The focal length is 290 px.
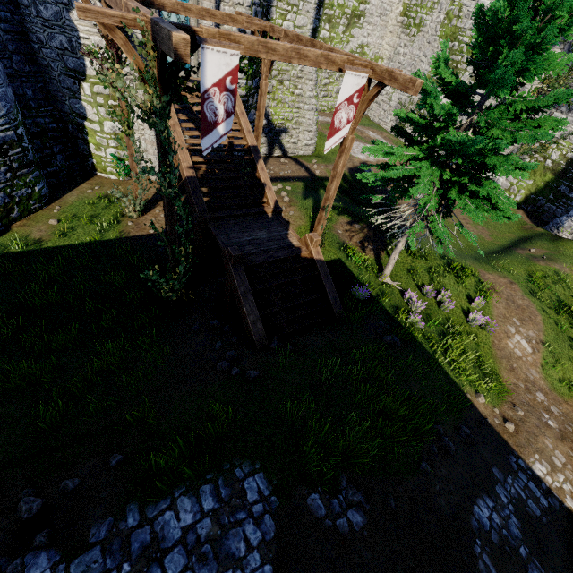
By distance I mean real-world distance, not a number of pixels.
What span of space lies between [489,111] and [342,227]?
757 cm

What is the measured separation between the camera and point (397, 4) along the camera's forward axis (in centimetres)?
2798

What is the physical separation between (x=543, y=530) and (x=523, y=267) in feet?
43.3

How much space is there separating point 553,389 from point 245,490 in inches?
500

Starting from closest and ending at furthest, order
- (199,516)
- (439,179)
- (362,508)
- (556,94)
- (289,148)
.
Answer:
(199,516)
(362,508)
(556,94)
(439,179)
(289,148)

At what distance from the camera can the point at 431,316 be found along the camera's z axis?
11.8m

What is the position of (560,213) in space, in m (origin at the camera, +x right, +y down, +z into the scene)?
(20.98, -5.58, 21.91)

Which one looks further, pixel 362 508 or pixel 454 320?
pixel 454 320

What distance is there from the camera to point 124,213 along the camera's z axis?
42.8ft

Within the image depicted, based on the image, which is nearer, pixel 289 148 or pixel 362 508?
pixel 362 508

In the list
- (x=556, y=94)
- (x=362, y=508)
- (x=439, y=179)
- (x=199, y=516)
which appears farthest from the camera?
(x=439, y=179)

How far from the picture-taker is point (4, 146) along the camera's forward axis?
10523 mm

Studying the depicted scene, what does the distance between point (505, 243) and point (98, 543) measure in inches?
939

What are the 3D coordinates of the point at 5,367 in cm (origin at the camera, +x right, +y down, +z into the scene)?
(-733, 212, 748)

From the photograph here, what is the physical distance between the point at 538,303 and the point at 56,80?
24.6 meters

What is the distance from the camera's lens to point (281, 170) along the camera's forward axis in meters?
18.5

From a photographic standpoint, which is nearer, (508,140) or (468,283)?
(508,140)

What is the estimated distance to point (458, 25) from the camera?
2466cm

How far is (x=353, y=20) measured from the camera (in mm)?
27047

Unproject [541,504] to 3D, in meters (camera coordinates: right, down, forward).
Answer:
(6.57, 5.63, 7.39)

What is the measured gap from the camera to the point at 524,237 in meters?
19.9

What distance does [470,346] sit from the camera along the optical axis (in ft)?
37.0

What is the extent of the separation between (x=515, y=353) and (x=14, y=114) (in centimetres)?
2150
